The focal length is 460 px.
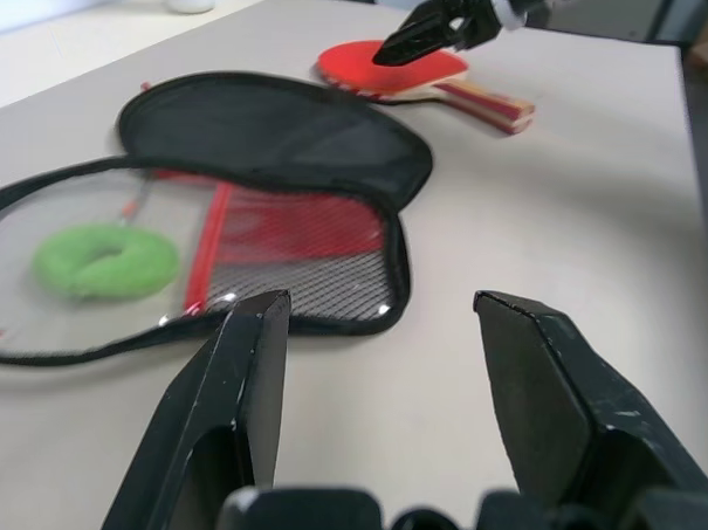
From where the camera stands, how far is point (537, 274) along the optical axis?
29.6cm

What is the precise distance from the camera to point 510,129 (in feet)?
1.406

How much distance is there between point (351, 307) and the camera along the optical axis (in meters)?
0.265

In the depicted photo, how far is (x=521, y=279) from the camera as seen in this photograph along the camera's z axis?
0.293m

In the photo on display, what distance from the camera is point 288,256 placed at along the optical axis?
0.967 ft

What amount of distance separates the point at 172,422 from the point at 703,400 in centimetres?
26.8

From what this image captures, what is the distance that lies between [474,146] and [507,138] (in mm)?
38

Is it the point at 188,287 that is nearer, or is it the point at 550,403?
the point at 550,403

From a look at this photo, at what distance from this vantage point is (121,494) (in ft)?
0.183

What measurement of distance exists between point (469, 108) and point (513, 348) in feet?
1.380

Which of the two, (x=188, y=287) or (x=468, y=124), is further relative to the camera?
(x=468, y=124)

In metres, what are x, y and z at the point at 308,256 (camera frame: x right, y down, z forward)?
(-0.029, -0.005, 0.295)

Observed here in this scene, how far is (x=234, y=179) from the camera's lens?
1.145 feet

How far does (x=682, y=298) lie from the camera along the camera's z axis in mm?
284

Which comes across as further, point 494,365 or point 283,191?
point 283,191

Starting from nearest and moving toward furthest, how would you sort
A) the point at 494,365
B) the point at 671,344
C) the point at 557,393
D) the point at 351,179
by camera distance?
the point at 557,393 → the point at 494,365 → the point at 671,344 → the point at 351,179

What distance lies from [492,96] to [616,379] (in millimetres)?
427

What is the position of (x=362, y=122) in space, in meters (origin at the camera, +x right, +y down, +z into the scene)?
(0.008, -0.134, 0.434)

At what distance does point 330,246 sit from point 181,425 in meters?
0.244

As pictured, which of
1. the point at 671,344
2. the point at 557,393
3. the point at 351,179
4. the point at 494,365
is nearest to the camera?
the point at 557,393

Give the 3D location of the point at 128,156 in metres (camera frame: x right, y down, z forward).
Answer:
(-0.180, -0.087, 0.364)

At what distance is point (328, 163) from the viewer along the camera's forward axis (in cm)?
37.5

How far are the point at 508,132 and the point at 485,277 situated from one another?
0.202m
